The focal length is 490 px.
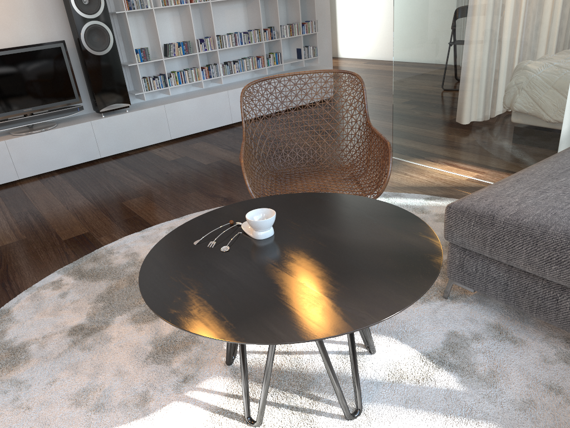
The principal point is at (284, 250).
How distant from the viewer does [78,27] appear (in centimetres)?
371

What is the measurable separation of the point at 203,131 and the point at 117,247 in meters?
2.35

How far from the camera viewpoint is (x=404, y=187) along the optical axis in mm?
2962

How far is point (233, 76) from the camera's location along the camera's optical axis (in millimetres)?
4954

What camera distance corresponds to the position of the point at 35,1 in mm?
3769

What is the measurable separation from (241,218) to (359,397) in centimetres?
68

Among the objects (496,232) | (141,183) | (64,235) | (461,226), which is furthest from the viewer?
(141,183)

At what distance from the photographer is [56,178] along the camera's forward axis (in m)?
3.79

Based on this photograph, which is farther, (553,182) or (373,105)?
(373,105)

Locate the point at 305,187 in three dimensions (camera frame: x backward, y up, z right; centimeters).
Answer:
(-260, 33, 11)

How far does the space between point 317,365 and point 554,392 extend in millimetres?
710

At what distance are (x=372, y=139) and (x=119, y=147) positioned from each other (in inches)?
96.5

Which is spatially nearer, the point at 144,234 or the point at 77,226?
the point at 144,234

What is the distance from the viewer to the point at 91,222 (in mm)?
2954

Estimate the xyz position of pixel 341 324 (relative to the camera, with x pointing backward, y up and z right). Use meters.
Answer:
(-1.08, -0.16, 0.12)

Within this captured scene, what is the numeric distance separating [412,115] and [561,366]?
6.77 ft

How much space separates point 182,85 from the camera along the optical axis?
467 cm

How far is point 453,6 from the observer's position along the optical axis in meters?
2.69

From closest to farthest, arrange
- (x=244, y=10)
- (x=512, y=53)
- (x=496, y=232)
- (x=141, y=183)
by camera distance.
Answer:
(x=496, y=232) < (x=512, y=53) < (x=141, y=183) < (x=244, y=10)

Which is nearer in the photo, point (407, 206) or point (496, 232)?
point (496, 232)

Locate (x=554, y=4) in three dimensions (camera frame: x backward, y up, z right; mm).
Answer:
(-2286, 1145, 1250)

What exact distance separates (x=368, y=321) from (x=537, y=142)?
202cm

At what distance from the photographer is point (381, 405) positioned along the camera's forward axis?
4.81ft
